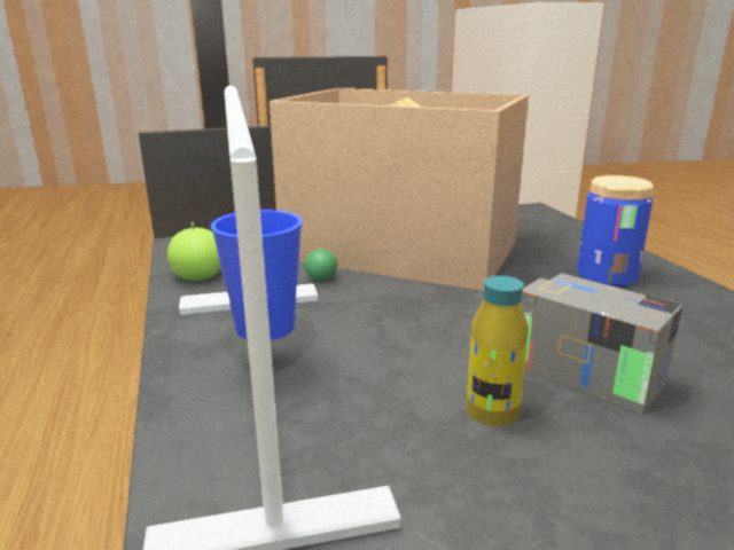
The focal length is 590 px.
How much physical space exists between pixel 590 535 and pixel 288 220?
1.165 feet

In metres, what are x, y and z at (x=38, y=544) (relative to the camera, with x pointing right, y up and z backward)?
(-0.640, -0.526, -1.150)

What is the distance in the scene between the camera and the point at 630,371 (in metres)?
0.50

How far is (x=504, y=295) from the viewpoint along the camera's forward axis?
45.2 cm

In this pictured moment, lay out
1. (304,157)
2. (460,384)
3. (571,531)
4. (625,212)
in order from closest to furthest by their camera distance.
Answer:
(571,531) → (460,384) → (625,212) → (304,157)

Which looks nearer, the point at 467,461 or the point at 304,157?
the point at 467,461

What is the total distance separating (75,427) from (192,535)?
1305mm

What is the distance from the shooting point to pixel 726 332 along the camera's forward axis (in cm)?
63.7

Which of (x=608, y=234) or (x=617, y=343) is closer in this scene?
(x=617, y=343)

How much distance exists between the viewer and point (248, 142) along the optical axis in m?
0.31

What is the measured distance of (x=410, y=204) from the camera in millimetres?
743

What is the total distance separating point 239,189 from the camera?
0.29 meters

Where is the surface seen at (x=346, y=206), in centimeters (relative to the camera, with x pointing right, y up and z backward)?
(-2.7, 9.0, -78.1)

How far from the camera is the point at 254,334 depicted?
322 mm

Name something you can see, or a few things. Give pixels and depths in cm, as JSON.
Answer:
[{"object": "bottle", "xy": [498, 354], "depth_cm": 46.3}, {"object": "cup", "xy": [275, 266], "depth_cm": 51.2}, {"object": "ball", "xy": [321, 265], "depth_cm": 75.0}, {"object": "jar", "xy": [615, 230], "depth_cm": 71.9}]

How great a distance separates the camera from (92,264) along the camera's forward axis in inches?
100.55

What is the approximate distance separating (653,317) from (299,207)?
0.48 m

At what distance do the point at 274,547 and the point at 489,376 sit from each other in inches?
8.15
